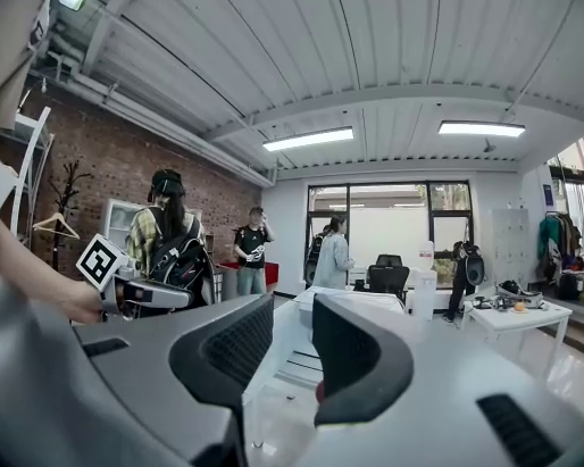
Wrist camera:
How far does point (211, 66) lie from the point of view of this shot? A rough figure will do.

118 centimetres

At what distance from the camera does point (390, 249) appear? A rough figure will do.

328 centimetres

If I drew a straight line from point (372, 159) to point (295, 138), how long would it be? A rough figure will do.

194 centimetres

600 centimetres — is point (281, 242) closer than that to the camera?

yes

